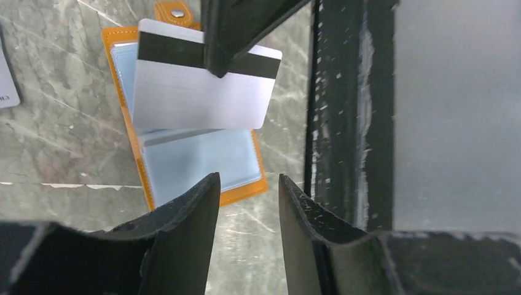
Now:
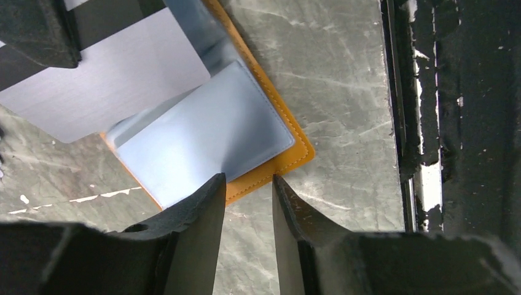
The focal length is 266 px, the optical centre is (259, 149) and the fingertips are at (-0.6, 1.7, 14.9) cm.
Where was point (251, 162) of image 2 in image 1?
[232, 184]
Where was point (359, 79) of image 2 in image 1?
[292, 157]
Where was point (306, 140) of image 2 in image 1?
[264, 180]
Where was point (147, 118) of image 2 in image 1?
[178, 135]
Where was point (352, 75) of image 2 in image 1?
[290, 154]
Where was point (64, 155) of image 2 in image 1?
[74, 141]
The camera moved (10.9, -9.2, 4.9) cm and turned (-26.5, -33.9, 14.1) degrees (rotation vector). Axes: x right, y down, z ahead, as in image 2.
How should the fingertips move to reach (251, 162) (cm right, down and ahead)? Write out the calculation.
Match in image 1: (232, 184)
Lens distortion: small
With the camera's turn undone = (232, 184) rotated by (26.5, 33.9, -14.1) degrees = (400, 34)
Disparity in x = 400 − 251 = 149 px
Pixels from centre = 400 − 259 = 141 px
Depth = (focal length × move right − pixels from centre × move ahead) / disparity = (266 × 10.9 − 141 × 4.9) / 149 = (2899.4 − 690.9) / 149 = 2208.5 / 149 = 14.8 cm
Right of the camera = (x − centre x) × depth / focal length = (251 − 259) × 14.8 / 266 = -0.4 cm
Down from the camera = (y − centre y) × depth / focal length = (162 − 149) × 14.8 / 266 = 0.7 cm
Offset = (right, down, depth) − fingertips = (-0.4, 0.7, 14.8) − (-0.6, 1.7, 14.9) = (0.2, -1.0, -0.1) cm
Would the fingertips close on that exact spot? maybe
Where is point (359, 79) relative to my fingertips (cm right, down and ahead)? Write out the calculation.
Match in image 1: (292, 157)
Lens distortion: small
With the camera's turn undone = (292, 157) rotated by (26.5, 33.9, -14.1) degrees = (493, -38)
Disparity in x = 493 − 359 = 134 px
Pixels from centre = 493 − 259 = 234 px
Depth = (focal length × move right − pixels from centre × move ahead) / disparity = (266 × 10.9 − 234 × 4.9) / 134 = (2899.4 − 1146.6) / 134 = 1752.8 / 134 = 13.1 cm
Right of the camera = (x − centre x) × depth / focal length = (359 − 259) × 13.1 / 266 = 4.9 cm
Down from the camera = (y − centre y) × depth / focal length = (79 − 149) × 13.1 / 266 = -3.4 cm
Offset = (right, down, depth) − fingertips = (4.9, -3.4, 13.1) − (-0.6, 1.7, 14.9) = (5.5, -5.1, -1.8) cm
Would the fingertips close on that exact spot? no
